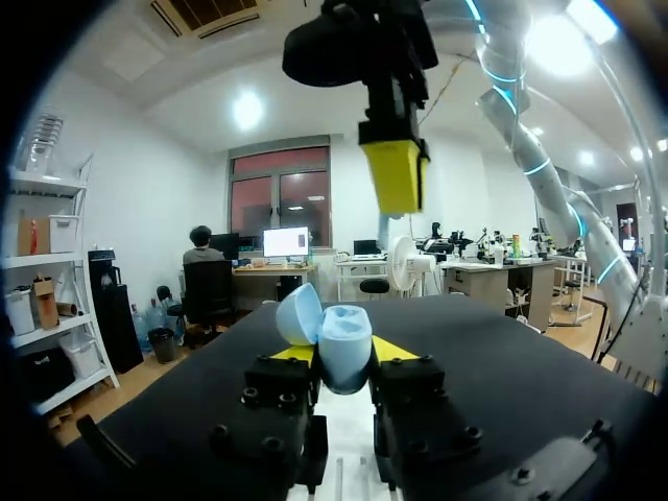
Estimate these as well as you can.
Which is nearer to the camera, would you say: the pale-blue earbud case located at column 332, row 344 or the spot at column 336, row 225?
=> The pale-blue earbud case located at column 332, row 344.
Which is nearer to the camera, would you say: the spot at column 299, row 263 or the spot at column 347, row 414?
=> The spot at column 347, row 414.
Check whether the distance from the camera to the spot at column 181, row 234 exceeds 1.2 m.
=> Yes.
how far away is the spot at column 446, row 195 from the camera in this shot
=> 2.46 m.
What distance separates the spot at column 493, row 214 from the camera?
=> 2.41 m.
Does the spot at column 323, row 256 sit beyond the 5 m mark from the camera?
=> No.
